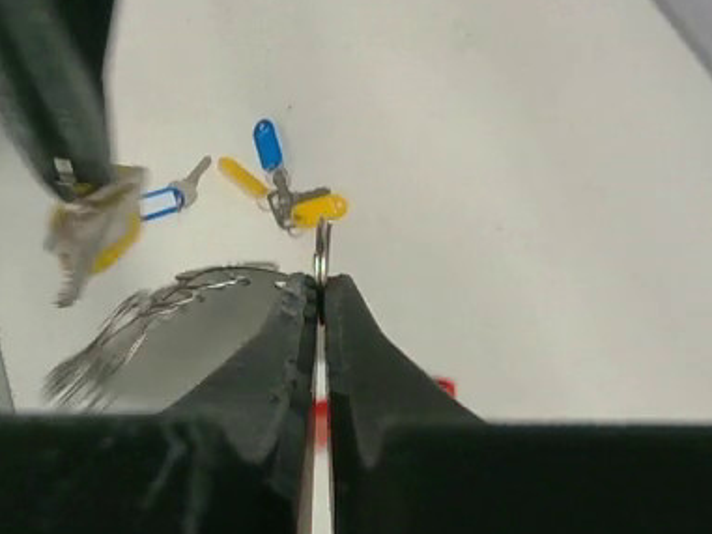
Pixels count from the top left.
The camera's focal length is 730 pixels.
the spot at pixel column 569, row 516 vs the spot at pixel column 294, row 363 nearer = the spot at pixel column 569, row 516
the spot at pixel column 294, row 163 camera range = 607 millimetres
estimated depth of the spot at pixel column 490, row 114 = 665 millimetres
direct distance the spot at pixel column 569, row 516–the spot at pixel column 294, row 163 = 586 millimetres
the spot at pixel column 524, row 23 distance from viewpoint = 721 millimetres
depth at the spot at pixel column 432, row 238 = 601 millimetres
distance from the spot at pixel column 294, row 363 to the spot at pixel column 490, row 114 = 602 millimetres
the spot at pixel column 365, row 122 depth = 637 millimetres
